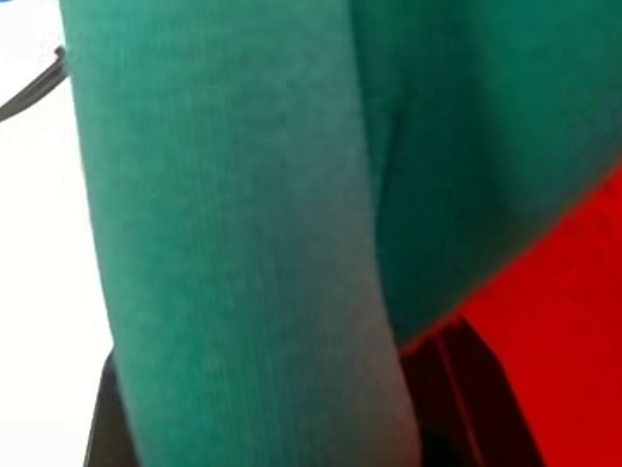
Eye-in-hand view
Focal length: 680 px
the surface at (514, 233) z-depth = 6.9 cm
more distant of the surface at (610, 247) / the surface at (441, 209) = The surface at (610, 247)
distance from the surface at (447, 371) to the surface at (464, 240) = 1.3 cm
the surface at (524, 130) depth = 6.4 cm
